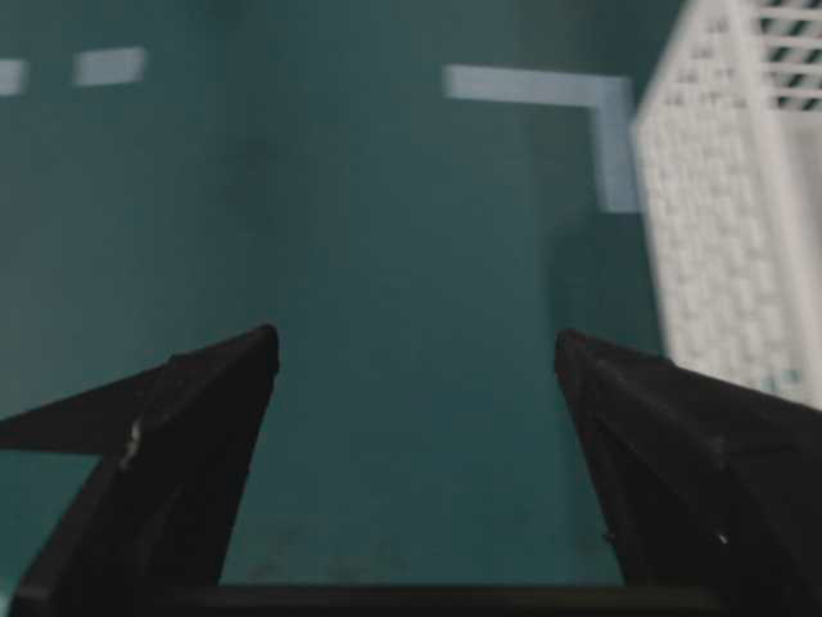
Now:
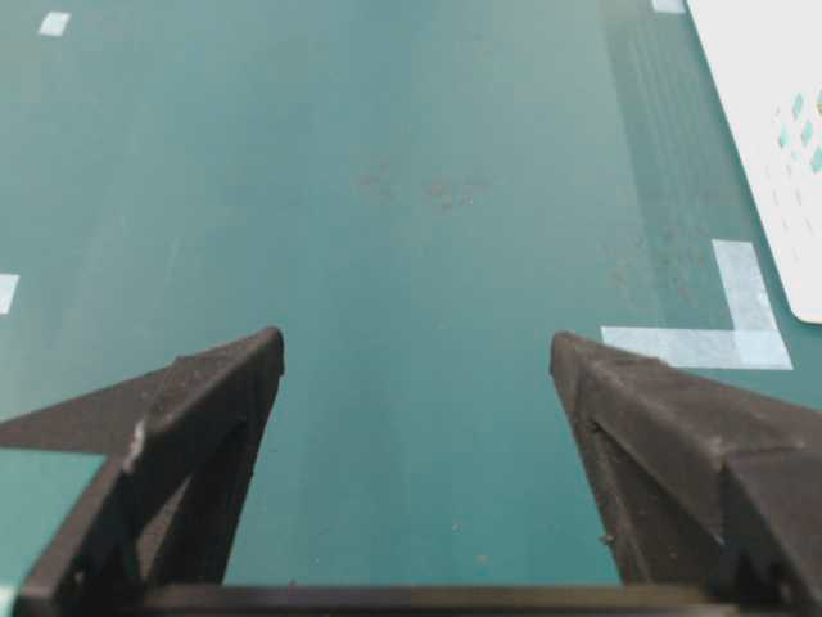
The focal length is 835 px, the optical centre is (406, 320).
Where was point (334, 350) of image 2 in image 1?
out of view
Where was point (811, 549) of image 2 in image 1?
on the gripper
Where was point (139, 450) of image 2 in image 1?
on the gripper
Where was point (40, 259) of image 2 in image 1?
out of view
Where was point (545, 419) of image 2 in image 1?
out of view
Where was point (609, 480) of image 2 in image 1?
on the gripper
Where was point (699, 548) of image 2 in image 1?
on the gripper
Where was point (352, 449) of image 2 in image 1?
out of view
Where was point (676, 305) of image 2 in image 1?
out of view
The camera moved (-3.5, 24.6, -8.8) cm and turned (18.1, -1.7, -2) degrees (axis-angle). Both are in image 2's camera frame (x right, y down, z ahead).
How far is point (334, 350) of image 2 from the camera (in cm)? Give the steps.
Match in image 1: out of view, so can't triangulate
Depth ≈ 30.6 cm
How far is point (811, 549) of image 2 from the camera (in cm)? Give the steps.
Match in image 1: it moves with the camera, so can't triangulate
Depth ≈ 7.8 cm
